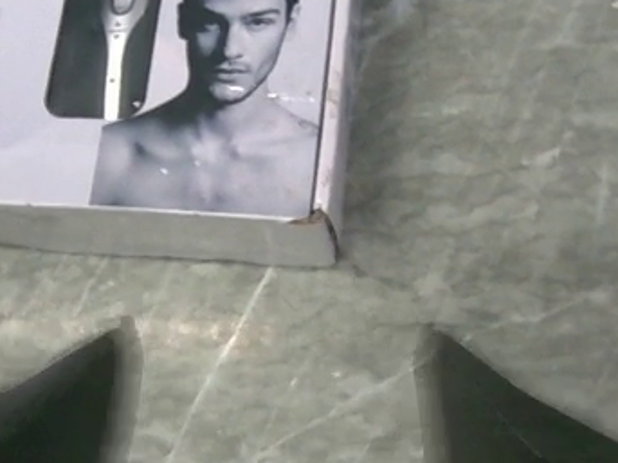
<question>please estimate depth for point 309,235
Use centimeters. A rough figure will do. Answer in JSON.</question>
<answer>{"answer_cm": 28}</answer>
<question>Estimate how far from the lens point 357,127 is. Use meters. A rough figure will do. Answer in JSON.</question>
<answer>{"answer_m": 0.34}</answer>
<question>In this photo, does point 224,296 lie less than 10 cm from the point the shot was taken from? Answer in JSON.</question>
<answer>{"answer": false}</answer>
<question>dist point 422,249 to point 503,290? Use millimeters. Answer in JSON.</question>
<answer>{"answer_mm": 40}</answer>
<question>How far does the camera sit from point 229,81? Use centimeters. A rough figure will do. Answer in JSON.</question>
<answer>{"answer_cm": 29}</answer>
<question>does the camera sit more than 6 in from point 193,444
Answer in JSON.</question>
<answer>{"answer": true}</answer>
